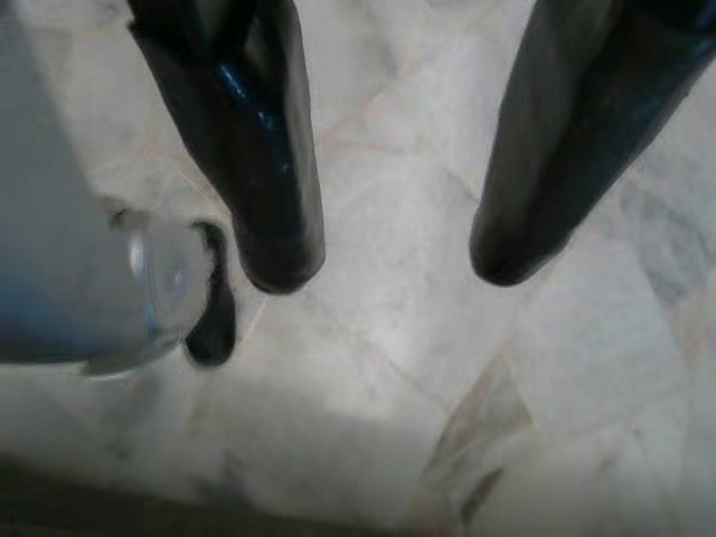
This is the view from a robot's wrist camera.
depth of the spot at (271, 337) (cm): 60
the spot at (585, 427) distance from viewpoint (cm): 67
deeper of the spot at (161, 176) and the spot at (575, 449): spot at (575, 449)
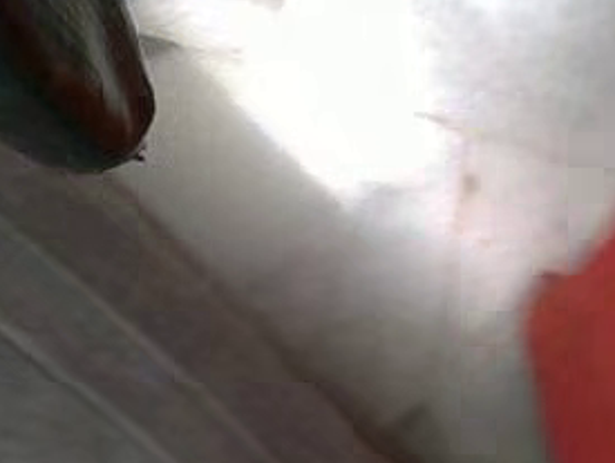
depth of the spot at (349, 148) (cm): 65
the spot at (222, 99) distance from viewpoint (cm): 65
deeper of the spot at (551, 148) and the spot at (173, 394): spot at (551, 148)
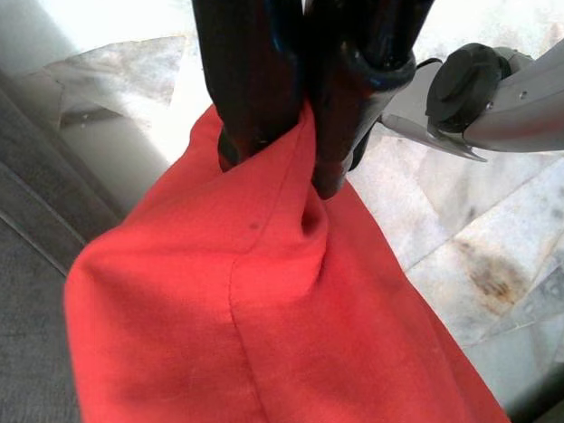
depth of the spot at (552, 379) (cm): 94
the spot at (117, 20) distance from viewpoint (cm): 58
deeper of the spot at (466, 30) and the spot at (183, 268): spot at (466, 30)
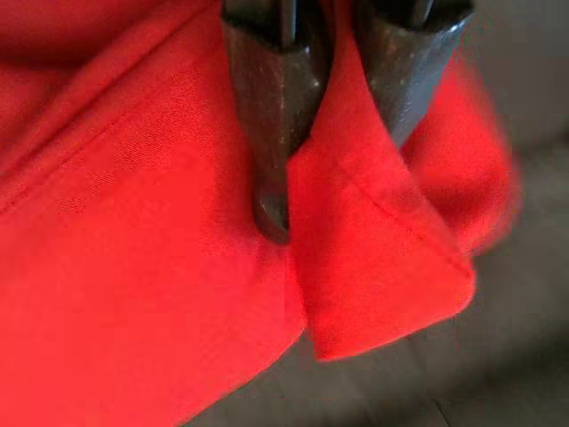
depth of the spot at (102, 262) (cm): 9
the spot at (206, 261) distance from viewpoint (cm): 10
